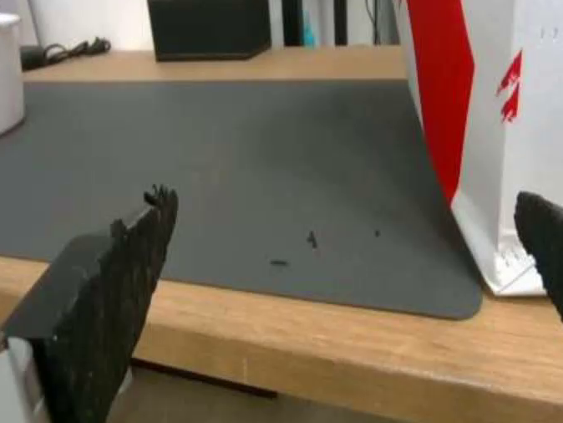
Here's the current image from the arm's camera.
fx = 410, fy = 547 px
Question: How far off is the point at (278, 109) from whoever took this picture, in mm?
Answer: 508

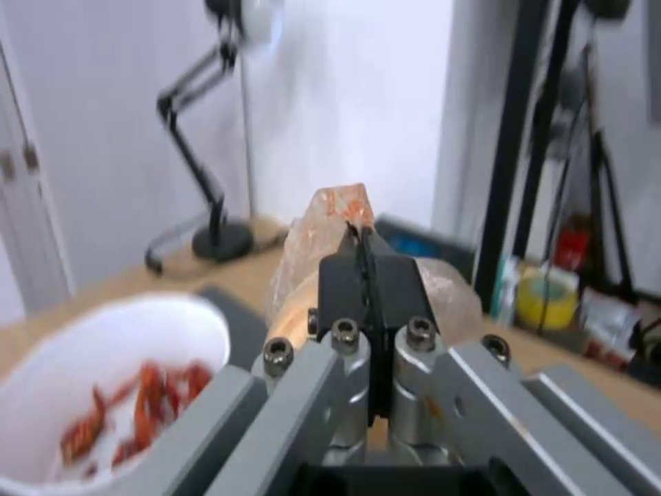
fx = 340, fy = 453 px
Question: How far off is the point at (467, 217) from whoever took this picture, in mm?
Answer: 822

